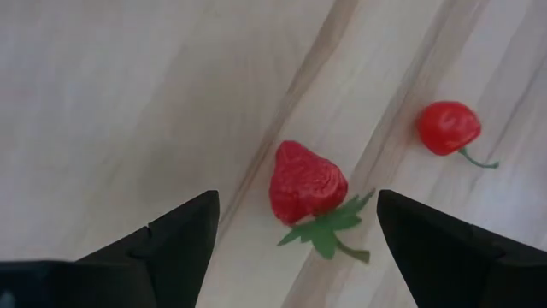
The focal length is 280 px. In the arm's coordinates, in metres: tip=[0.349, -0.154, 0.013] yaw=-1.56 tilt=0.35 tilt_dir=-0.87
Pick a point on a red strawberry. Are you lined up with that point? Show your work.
Red strawberry: at (308, 184)
Where the gripper would land: (301, 204)
Gap right in the image: about 0.001 m
Gap up in the image: about 0.009 m
Image right, in the arm's axes = (cos(yaw), sin(yaw)) = (cos(-1.56), sin(-1.56)) = (0.011, -1.000)
Image up, in the arm's axes = (-sin(yaw), cos(yaw)) = (1.000, 0.011)
Move = gap right * image right + gap up * image up = 0.001 * (0.011, -1.000) + 0.009 * (1.000, 0.011) = (0.009, -0.001) m
Goal = tip + move = (0.349, -0.154) + (0.009, -0.001) = (0.358, -0.155) m
Distance to move = sqrt(0.009^2 + (-0.001)^2) = 0.009 m
Lined up (within 0.02 m)? 0.009 < 0.02, so yes
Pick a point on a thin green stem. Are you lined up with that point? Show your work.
Thin green stem: at (492, 166)
Where the gripper would land: (301, 204)
Gap right in the image: about 0.121 m
Gap up in the image: about 0.008 m
Image right, in the arm's axes = (cos(yaw), sin(yaw)) = (cos(-1.56), sin(-1.56)) = (0.011, -1.000)
Image up, in the arm's axes = (-sin(yaw), cos(yaw)) = (1.000, 0.011)
Move = gap right * image right + gap up * image up = 0.121 * (0.011, -1.000) + 0.008 * (1.000, 0.011) = (0.009, -0.121) m
Goal = tip + move = (0.349, -0.154) + (0.009, -0.121) = (0.358, -0.275) m
Distance to move = sqrt(0.009^2 + (-0.121)^2) = 0.121 m
Lined up (within 0.02 m)? 0.121 >= 0.02, so no
